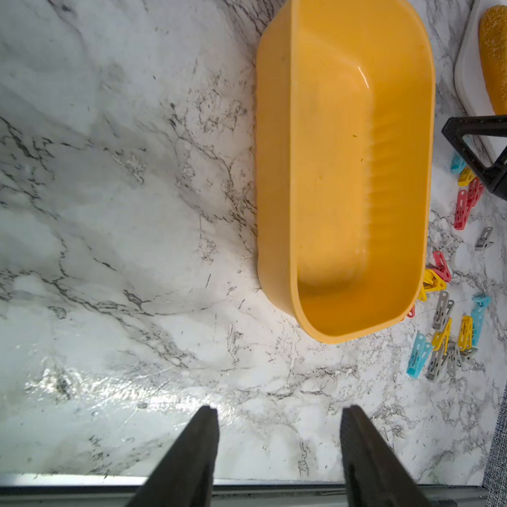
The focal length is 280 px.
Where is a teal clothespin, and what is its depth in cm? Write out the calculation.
Pixel: (422, 347)
Edge pixels: (411, 376), (426, 337)
Apparent span = sqrt((426 - 411)^2 + (376 - 337)^2) = 42 px
Actual span ≈ 5.4 cm
Distance from the camera = focal length * actual span / apparent span = 280 * 5.4 / 42 = 36.0 cm
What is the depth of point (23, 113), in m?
0.145
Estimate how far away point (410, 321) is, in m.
0.383
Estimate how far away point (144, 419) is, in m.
0.194
